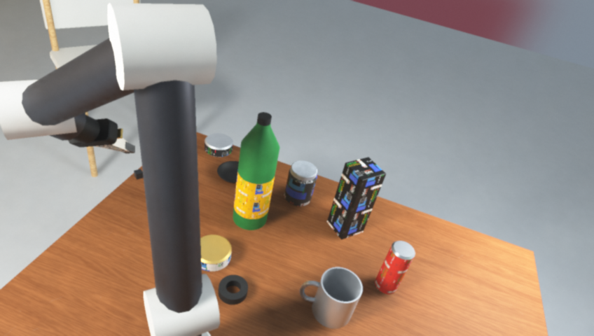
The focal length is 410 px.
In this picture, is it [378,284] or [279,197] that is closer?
[378,284]

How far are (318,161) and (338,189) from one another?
1.32 m

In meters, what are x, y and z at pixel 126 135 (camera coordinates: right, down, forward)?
(-0.922, -0.176, 2.232)

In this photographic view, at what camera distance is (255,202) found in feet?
3.21

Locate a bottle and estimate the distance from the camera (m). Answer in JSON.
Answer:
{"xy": [256, 175], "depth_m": 0.927}

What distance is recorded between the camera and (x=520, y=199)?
2.41m

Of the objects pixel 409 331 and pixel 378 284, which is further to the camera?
pixel 378 284

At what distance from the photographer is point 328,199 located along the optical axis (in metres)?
1.18

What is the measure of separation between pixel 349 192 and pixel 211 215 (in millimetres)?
354

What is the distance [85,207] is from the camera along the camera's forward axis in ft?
5.88

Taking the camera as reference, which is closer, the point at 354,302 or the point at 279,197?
the point at 354,302

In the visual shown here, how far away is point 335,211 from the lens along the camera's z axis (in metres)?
1.06

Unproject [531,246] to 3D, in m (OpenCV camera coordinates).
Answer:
(1.191, 0.400, 2.098)

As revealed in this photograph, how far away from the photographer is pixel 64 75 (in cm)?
53.4

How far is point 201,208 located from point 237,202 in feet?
0.39

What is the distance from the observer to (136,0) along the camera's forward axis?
1.96 meters

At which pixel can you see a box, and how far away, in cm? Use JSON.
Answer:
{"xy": [355, 197], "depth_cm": 97.7}

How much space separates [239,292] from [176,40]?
0.59m

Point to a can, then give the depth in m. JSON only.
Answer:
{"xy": [218, 145], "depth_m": 1.233}

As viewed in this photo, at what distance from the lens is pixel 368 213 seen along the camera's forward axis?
3.454 feet
